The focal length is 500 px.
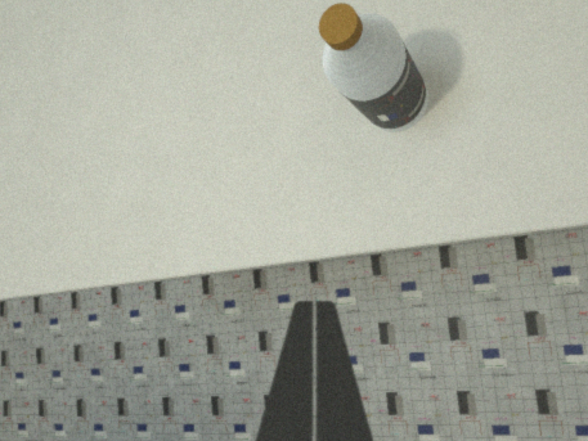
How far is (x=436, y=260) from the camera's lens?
1.228 metres

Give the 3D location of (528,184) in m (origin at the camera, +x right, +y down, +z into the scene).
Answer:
(0.224, -0.034, 0.466)

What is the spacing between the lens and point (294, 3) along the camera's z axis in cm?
59.4

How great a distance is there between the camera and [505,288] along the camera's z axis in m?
1.154

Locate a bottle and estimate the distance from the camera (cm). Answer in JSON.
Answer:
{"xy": [372, 67], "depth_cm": 39.5}

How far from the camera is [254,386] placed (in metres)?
1.413

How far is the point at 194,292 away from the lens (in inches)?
60.13

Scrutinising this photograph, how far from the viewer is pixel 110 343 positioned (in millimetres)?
1650

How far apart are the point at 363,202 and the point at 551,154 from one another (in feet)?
0.618

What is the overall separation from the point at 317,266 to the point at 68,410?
1023 millimetres

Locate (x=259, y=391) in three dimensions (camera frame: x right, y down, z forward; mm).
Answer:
(-97, 486, 1405)

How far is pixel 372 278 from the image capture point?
129.4 centimetres

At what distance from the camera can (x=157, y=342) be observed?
1.570 meters

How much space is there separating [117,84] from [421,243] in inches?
18.34
